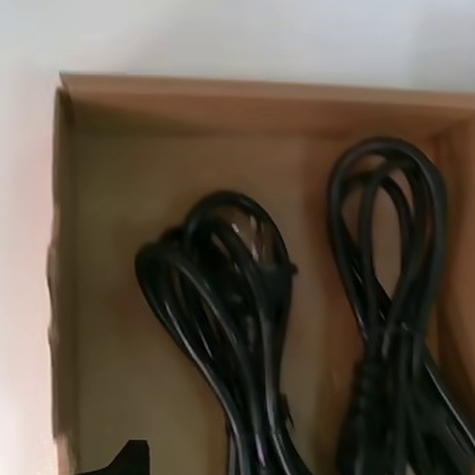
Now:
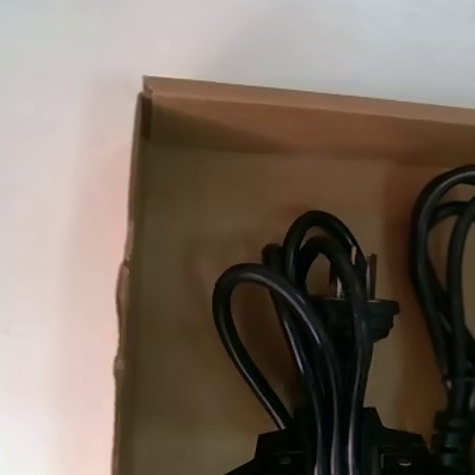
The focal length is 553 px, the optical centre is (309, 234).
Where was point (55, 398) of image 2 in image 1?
[12, 344]
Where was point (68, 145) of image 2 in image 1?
[21, 113]
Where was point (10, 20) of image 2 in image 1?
out of view
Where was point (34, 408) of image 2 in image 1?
out of view
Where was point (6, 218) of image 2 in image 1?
out of view
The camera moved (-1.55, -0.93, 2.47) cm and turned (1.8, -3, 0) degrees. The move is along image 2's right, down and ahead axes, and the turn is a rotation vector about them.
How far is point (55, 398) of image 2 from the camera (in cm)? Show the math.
Match in image 1: (12, 344)
Lens distortion: small
Without the rotation = (12, 344) rotated by (-1.8, 3, 0) degrees = (47, 359)
Disparity in y = 359 - 398 = -39 px
Pixels from centre = 359 - 234 = 125 px
Depth = (focal length × move down - pixels from centre × move ahead) / disparity = (553 × (-0.93) - 125 × 2.47) / (-39) = (-514.29 - 308.75) / (-39) = -823.04 / (-39) = 21.1 cm
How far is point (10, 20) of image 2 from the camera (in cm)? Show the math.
Match in image 1: out of view, so can't triangulate
Depth by eye ≈ 21.9 cm
